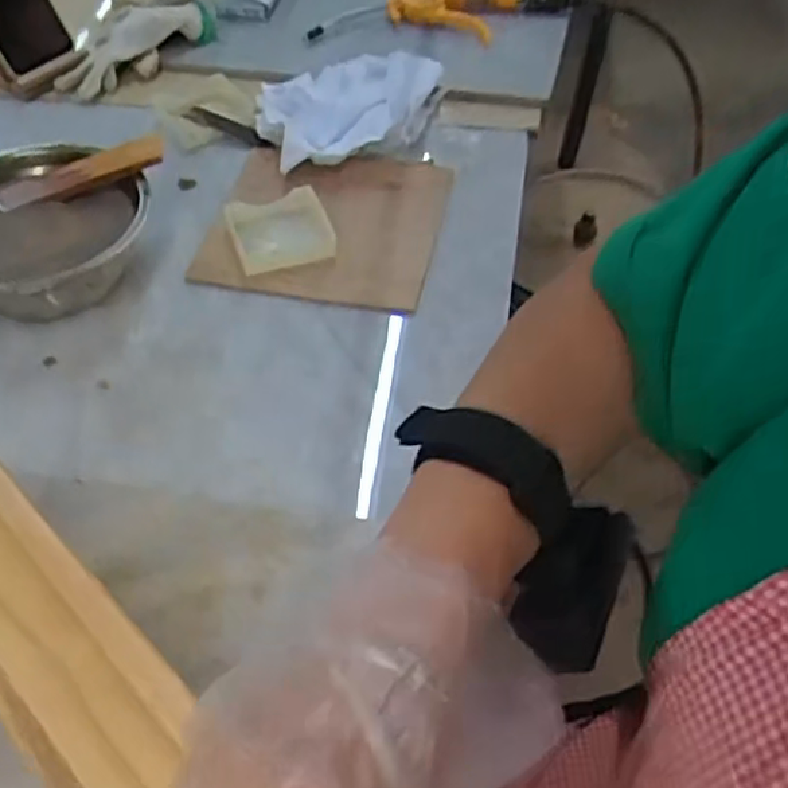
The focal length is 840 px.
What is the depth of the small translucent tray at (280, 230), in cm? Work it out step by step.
Endpoints: (232, 242), (329, 219)
Physical size: about 8.0 cm
Size in the image = sqrt((329 - 232)^2 + (242 - 219)^2) = 100 px
Distance = focal length * physical size / size in the image = 840 * 8.0 / 100 = 67.2 cm
